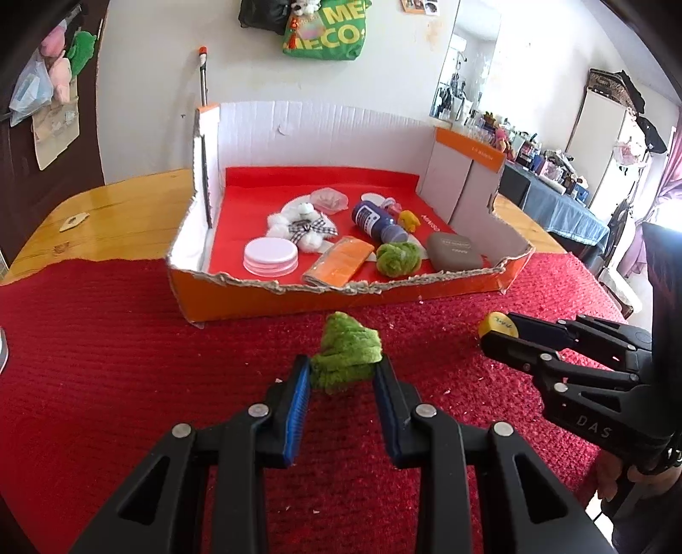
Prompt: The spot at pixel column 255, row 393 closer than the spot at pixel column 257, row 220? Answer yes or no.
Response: Yes.

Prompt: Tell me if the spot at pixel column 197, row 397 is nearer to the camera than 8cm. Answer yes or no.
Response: No.

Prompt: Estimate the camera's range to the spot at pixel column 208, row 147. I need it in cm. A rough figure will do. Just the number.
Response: 18

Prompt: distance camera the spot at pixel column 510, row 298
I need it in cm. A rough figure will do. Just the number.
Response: 22

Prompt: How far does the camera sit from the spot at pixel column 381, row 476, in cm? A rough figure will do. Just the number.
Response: 10

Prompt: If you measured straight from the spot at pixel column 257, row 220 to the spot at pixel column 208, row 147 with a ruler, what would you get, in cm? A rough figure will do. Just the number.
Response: 9

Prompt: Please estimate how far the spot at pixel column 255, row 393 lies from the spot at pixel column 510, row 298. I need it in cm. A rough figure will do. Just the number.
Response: 23

